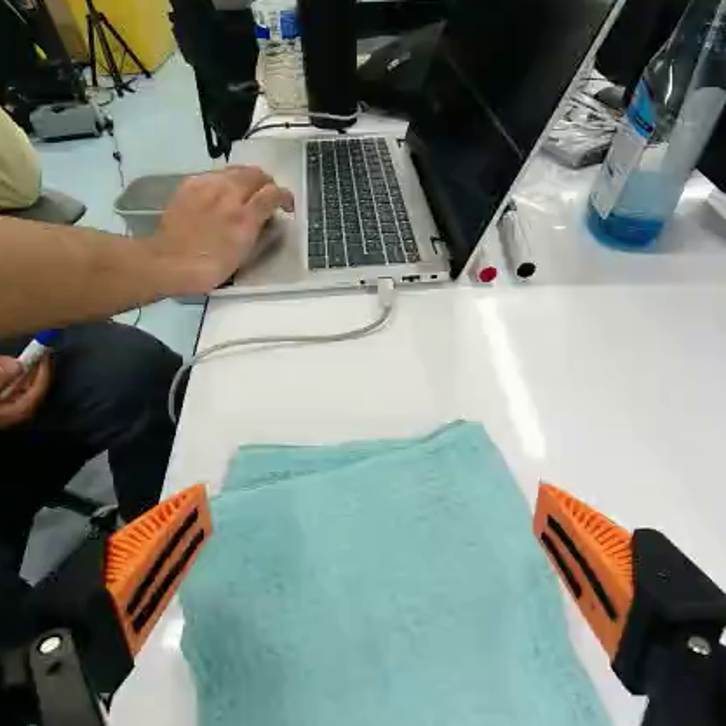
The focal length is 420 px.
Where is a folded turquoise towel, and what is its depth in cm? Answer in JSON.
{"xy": [369, 613], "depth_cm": 20.1}
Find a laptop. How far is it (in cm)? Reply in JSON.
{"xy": [359, 206], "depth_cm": 44.0}
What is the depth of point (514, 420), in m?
0.286
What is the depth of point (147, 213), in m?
1.221
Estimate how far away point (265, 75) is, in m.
0.559
